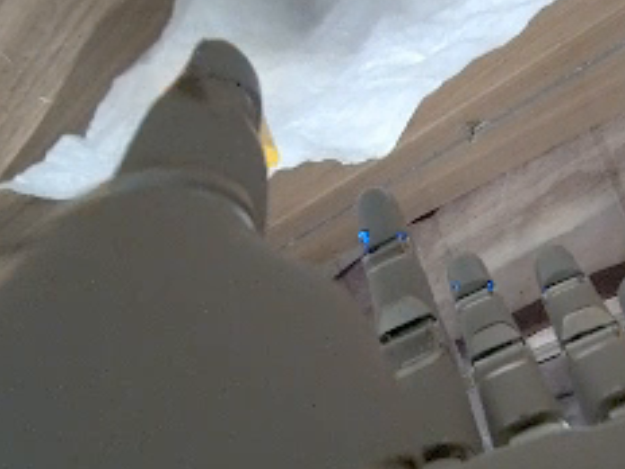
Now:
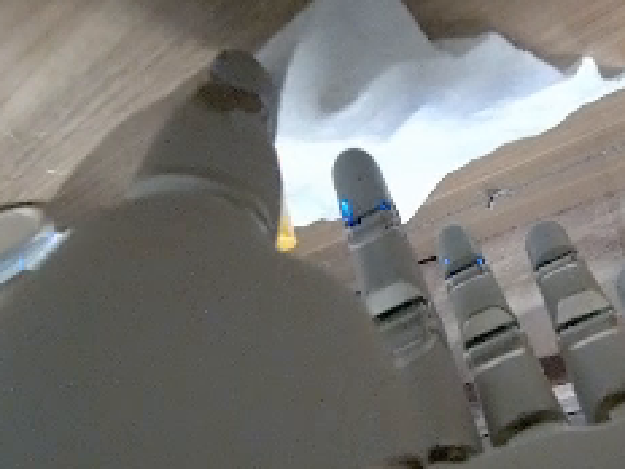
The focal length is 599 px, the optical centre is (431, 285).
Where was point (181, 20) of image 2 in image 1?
out of view
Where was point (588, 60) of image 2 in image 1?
out of view
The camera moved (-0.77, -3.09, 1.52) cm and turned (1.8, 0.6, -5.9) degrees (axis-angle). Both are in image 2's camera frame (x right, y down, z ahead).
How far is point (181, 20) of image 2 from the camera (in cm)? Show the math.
In image 1: out of view, so can't triangulate
Depth ≈ 12.7 cm
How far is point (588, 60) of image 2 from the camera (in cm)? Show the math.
In image 1: out of view, so can't triangulate
Depth ≈ 21.9 cm
